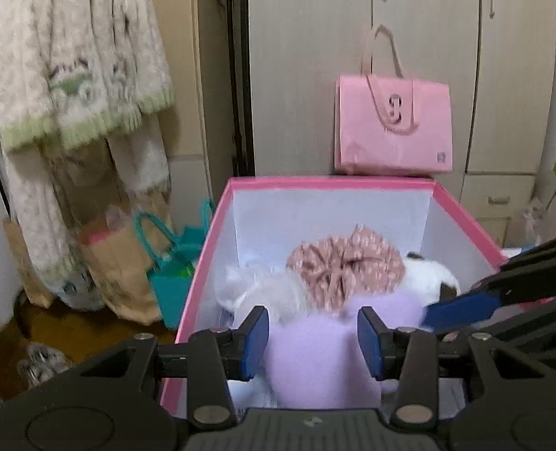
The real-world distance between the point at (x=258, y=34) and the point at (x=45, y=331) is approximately 132.6 cm.
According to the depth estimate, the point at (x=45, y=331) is 112.3 cm from the camera.
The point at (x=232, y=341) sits 11.5 cm from the camera.
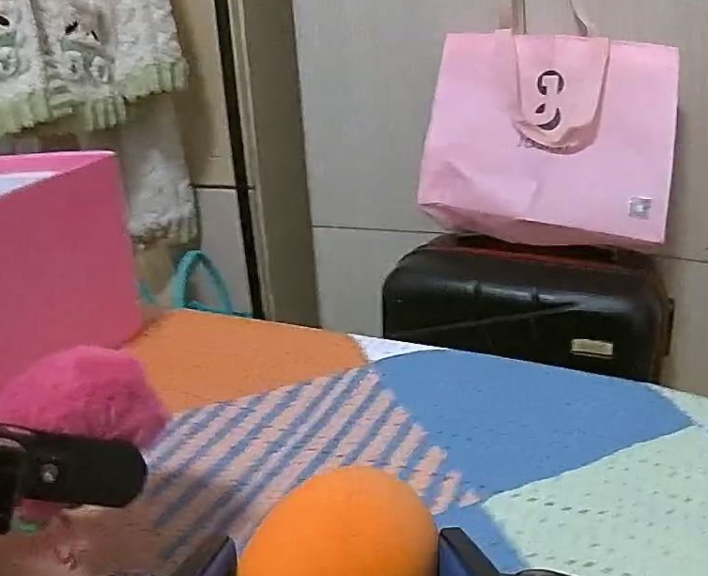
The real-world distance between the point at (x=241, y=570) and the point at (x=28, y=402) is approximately 8.8 cm.
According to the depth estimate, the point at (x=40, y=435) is 14.8 cm from the camera.
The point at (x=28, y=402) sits 17.5 cm from the camera.
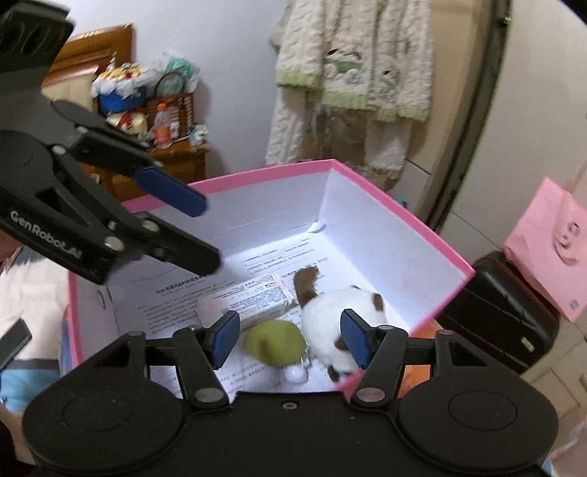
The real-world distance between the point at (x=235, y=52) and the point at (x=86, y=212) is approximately 134.1 cm.
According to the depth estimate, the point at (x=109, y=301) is 23.0 cm from the camera.
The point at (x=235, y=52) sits 101.5 cm from the camera.
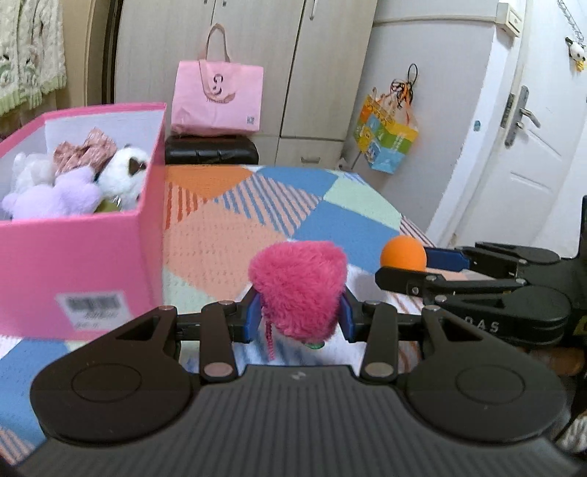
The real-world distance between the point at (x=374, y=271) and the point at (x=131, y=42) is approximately 105.7 cm.
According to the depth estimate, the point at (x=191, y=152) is 84.1 cm from the camera.
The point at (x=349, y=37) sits 98.6 cm from the camera.
